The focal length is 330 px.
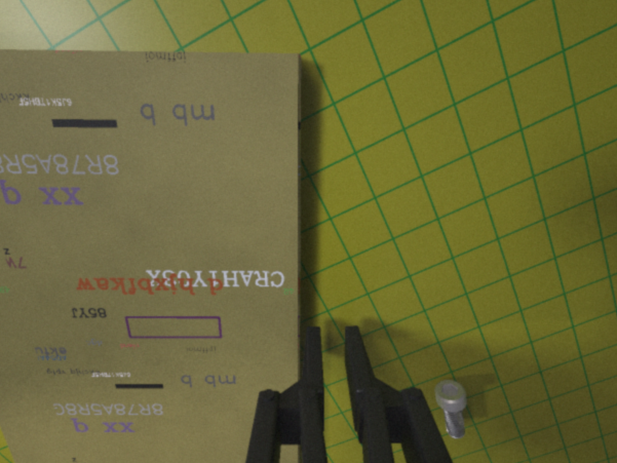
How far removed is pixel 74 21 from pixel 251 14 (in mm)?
67

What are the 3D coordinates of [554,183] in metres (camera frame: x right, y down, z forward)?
(0.111, -0.022, 0.149)

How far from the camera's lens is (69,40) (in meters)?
0.127

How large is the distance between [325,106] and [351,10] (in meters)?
0.035

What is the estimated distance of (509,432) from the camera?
204 millimetres

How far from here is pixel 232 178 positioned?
0.442 feet

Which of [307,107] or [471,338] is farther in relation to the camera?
[471,338]

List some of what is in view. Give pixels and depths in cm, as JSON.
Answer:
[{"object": "book", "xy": [138, 254], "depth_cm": 14.7}, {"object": "bolt", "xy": [452, 406], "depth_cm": 17.5}]

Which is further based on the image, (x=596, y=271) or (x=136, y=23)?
(x=596, y=271)

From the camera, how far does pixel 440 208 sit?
15.3 cm

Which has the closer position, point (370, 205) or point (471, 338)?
point (370, 205)

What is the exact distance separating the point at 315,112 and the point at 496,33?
7.6 centimetres

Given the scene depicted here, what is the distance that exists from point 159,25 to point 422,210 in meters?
0.133

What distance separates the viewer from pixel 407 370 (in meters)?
0.186

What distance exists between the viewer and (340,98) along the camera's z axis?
13.6 centimetres

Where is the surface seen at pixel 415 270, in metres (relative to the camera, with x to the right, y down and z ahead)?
(0.053, 0.019, 0.164)

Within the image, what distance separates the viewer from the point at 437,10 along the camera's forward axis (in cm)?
12.5

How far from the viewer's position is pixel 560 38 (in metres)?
0.129
